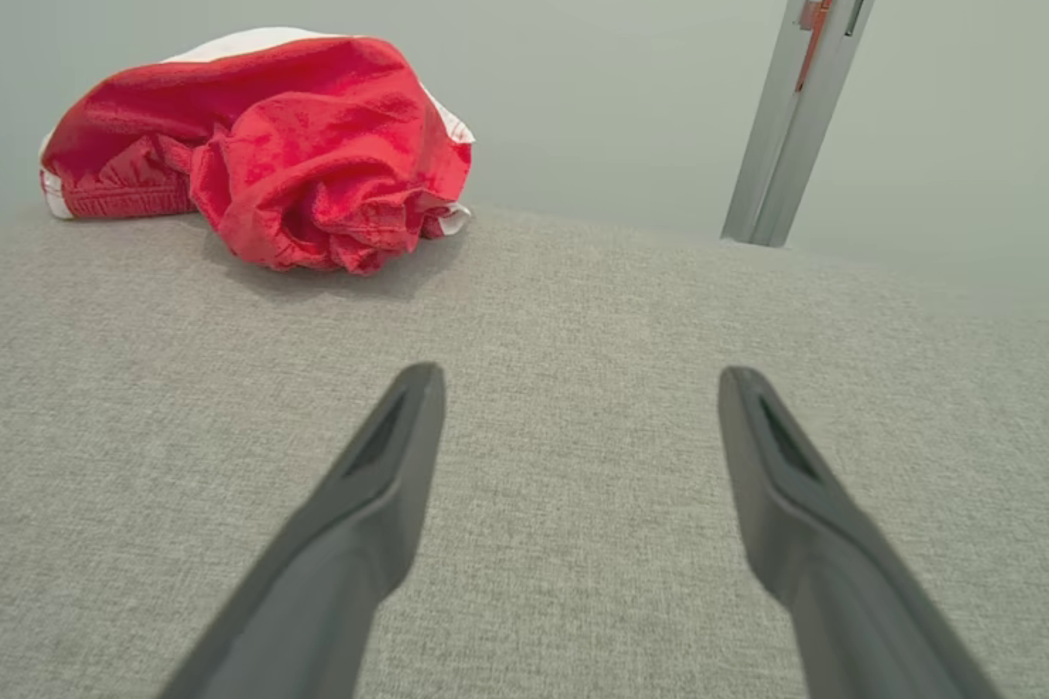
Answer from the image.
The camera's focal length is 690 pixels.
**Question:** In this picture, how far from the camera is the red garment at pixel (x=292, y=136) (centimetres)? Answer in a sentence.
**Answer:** From where the picture was taken, the red garment at pixel (x=292, y=136) is about 33.8 centimetres away.

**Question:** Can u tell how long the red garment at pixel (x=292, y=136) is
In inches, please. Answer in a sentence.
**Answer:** Taking its longest dimension, the red garment at pixel (x=292, y=136) measures about 8.5 inches.

